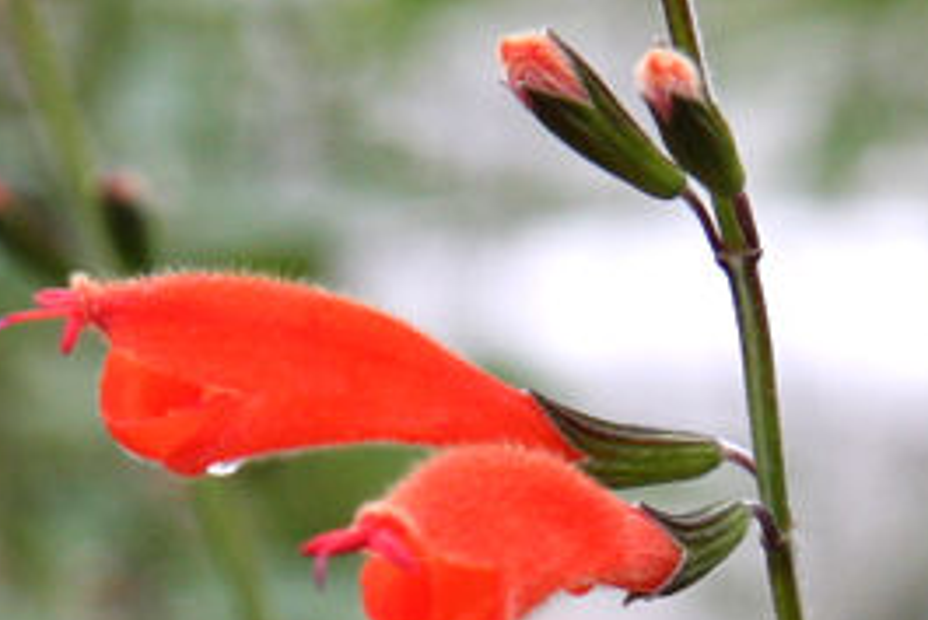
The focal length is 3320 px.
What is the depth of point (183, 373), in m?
0.186
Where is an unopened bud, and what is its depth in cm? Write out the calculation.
Pixel: (586, 113)
Edges: (502, 40), (677, 194)
Apparent size = √((677 − 502)² + (194 − 40)²) = 233 px
Actual size ≈ 1.2 cm
Distance from the camera = focal length × actual size ÷ apparent size = 3320 × 1.2 ÷ 233 = 17.1 cm
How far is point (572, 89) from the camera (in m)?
0.177
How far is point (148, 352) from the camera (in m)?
0.186
